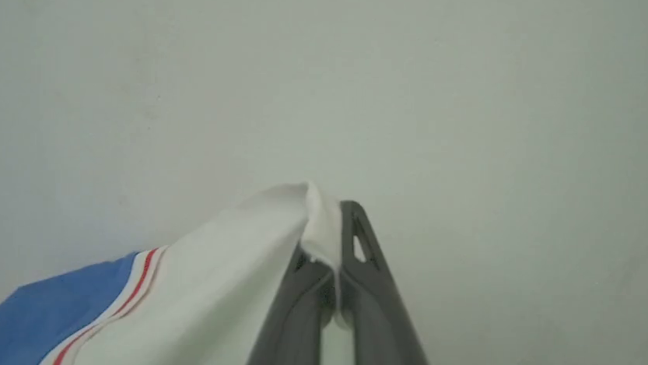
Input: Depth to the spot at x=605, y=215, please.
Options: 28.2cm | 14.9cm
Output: 14.9cm
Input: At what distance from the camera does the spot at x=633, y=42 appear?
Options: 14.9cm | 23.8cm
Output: 14.9cm
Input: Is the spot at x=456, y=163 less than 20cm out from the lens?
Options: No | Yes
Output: Yes
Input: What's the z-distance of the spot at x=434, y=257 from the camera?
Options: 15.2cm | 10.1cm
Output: 15.2cm
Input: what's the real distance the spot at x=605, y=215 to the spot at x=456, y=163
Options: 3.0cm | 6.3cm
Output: 6.3cm
